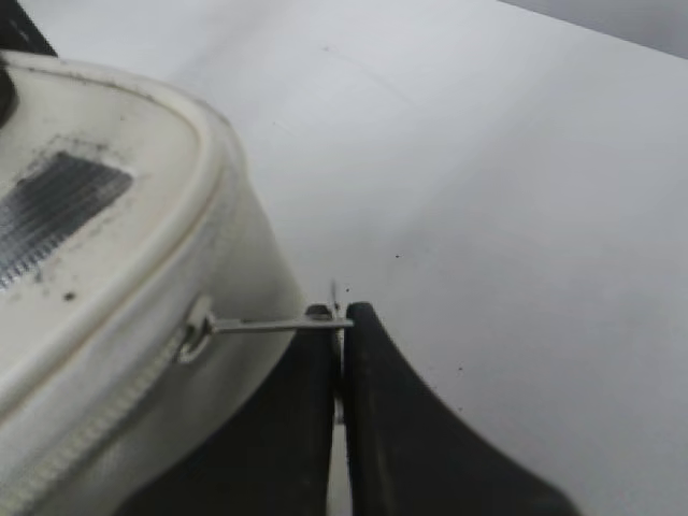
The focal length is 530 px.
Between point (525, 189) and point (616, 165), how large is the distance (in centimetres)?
4.1

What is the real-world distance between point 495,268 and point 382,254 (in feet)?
0.167

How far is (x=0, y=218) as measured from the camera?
95mm

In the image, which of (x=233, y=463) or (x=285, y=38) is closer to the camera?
(x=233, y=463)

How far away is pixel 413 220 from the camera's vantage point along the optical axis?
0.824 feet

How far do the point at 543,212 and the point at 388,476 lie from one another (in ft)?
0.652

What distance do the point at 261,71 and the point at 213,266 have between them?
29.3cm

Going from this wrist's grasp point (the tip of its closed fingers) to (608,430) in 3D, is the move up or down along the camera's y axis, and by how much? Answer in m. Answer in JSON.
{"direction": "down", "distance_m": 0.040}

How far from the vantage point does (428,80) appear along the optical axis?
303 mm

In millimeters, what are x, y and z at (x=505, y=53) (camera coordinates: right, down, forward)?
(90, -105, 299)

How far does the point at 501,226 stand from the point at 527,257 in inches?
0.77

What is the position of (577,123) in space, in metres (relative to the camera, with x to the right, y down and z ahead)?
(0.113, -0.057, 0.260)

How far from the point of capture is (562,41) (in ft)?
0.961

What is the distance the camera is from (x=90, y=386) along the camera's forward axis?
7.1 centimetres

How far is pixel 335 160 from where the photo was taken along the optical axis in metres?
0.286

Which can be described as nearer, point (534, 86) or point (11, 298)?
point (11, 298)

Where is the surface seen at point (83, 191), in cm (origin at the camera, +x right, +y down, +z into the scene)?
(-4.5, -0.8, 9.0)

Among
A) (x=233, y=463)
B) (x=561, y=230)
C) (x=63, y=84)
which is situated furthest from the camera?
(x=561, y=230)

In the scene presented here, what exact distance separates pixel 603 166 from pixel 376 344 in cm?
19.1

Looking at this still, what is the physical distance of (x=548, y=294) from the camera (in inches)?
8.44

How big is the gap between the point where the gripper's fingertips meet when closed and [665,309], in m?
0.145

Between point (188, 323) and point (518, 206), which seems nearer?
point (188, 323)

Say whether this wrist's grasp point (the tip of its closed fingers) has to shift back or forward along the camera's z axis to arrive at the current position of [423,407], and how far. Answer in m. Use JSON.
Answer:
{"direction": "back", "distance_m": 0.043}

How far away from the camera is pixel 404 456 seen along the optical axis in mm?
66

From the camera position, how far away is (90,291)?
0.072 metres

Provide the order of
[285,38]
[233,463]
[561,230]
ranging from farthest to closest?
[285,38] > [561,230] > [233,463]

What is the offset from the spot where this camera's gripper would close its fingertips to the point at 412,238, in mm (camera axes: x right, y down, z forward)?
(32, -26, 125)
